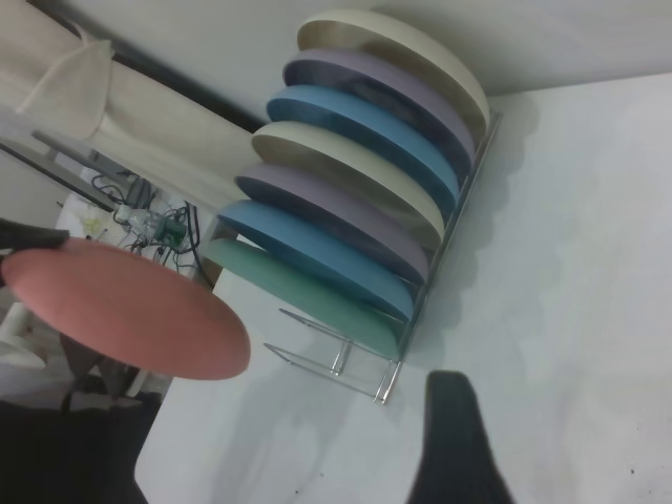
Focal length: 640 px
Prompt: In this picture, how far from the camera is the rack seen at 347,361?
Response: 66.7 centimetres

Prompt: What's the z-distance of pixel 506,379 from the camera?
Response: 49.4 centimetres

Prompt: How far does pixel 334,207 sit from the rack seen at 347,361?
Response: 24.8 centimetres

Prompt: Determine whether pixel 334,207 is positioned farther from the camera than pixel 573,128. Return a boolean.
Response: False

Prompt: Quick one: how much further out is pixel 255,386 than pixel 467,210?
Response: 17.8 centimetres

